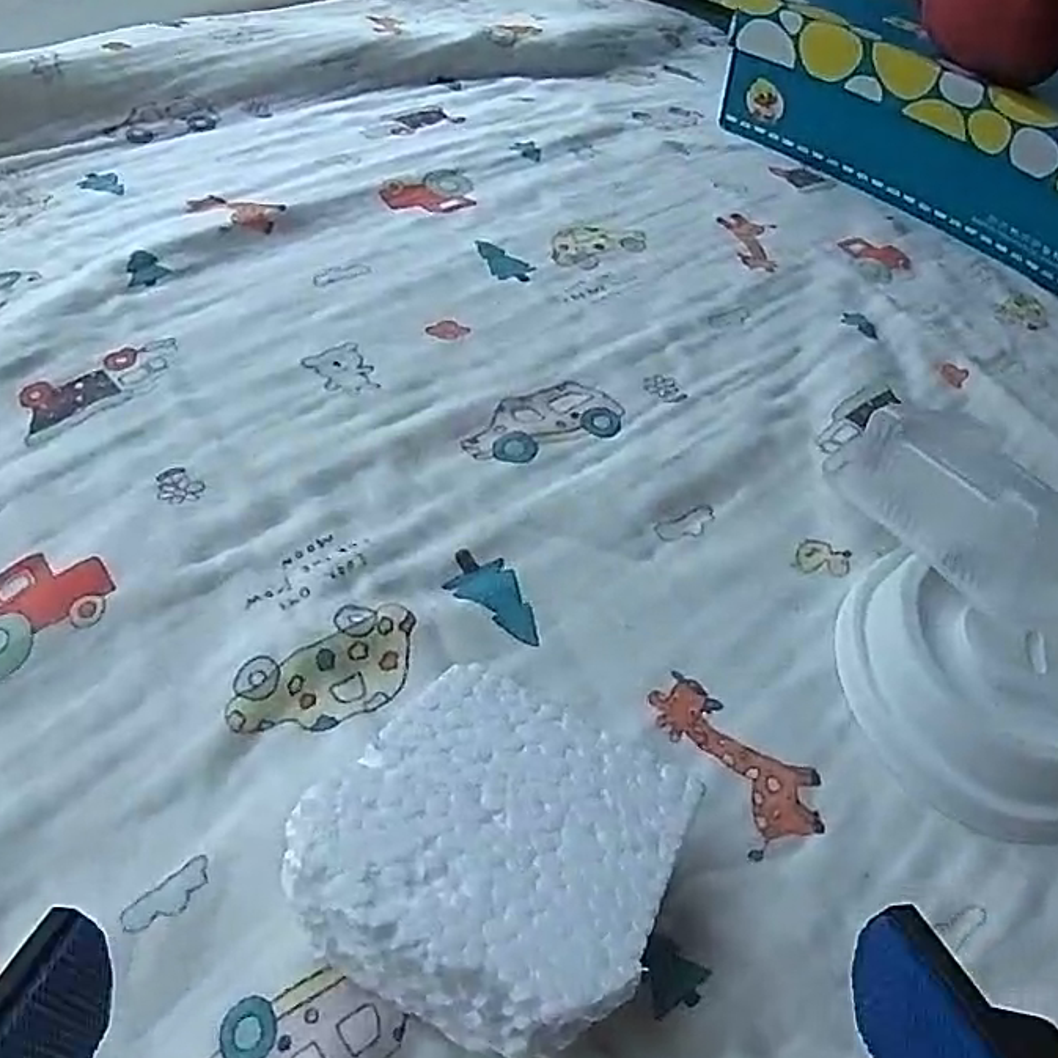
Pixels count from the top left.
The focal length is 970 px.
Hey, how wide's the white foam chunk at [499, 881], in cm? 6.4 cm.
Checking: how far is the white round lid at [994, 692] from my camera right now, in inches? 8.4 in.
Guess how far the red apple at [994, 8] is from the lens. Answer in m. 0.340 m.
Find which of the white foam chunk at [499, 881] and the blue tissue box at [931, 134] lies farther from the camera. The blue tissue box.
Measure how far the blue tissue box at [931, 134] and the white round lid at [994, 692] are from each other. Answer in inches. 13.2 in.
